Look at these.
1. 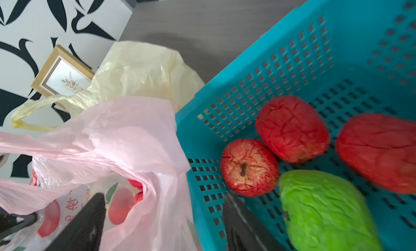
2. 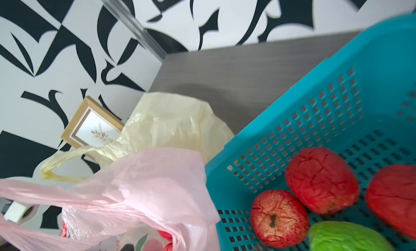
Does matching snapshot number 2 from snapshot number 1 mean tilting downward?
no

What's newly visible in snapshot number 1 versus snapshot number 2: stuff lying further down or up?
down

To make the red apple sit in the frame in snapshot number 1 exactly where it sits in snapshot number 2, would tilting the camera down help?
no

